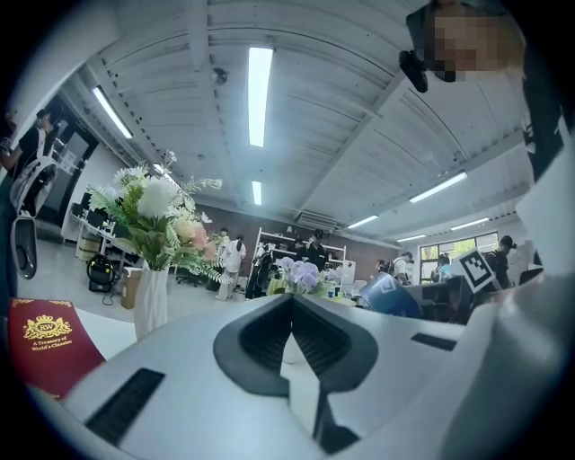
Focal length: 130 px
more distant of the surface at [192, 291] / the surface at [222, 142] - the surface at [192, 291]
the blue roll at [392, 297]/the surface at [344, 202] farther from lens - the surface at [344, 202]
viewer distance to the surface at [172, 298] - 1.84 m
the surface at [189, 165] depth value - 2.80 m
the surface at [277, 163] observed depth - 2.54 m
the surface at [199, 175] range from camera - 3.21 m
